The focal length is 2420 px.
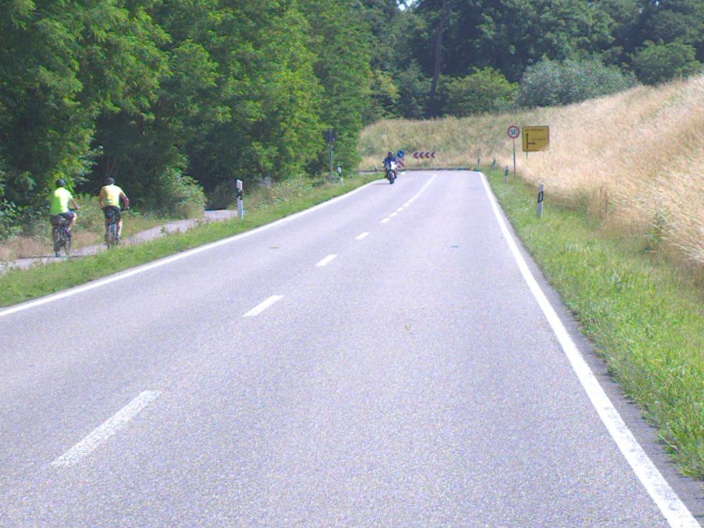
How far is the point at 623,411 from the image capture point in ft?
49.2

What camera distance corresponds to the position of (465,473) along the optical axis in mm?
12023

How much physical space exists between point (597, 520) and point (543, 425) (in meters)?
3.78

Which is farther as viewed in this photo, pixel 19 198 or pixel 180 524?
pixel 19 198

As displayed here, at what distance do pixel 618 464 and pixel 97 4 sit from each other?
43003 mm

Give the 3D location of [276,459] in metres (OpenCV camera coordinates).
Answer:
(-0.40, 1.01, 12.64)

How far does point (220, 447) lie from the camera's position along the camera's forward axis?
13172mm

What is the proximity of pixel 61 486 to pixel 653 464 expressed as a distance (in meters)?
3.06

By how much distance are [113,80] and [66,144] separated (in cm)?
216

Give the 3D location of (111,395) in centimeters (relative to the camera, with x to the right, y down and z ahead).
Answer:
(-159, 87, 1610)

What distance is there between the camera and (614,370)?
17.9 metres

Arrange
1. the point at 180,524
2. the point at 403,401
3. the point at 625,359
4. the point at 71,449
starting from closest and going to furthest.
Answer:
the point at 180,524 → the point at 71,449 → the point at 403,401 → the point at 625,359

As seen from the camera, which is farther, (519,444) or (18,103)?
(18,103)

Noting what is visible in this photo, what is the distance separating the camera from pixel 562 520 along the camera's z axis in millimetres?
10478

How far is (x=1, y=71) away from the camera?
51623 mm

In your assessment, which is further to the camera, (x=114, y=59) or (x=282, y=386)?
(x=114, y=59)

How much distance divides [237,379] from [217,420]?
9.03 feet

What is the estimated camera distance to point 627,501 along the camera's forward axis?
1107cm

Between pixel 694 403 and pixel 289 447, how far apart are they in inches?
101

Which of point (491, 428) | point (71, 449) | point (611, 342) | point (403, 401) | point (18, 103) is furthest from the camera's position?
point (18, 103)

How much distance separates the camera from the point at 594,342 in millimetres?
20541

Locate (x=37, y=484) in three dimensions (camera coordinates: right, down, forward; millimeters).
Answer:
(-1509, 1051, 11685)

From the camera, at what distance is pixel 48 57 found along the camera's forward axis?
5293 centimetres
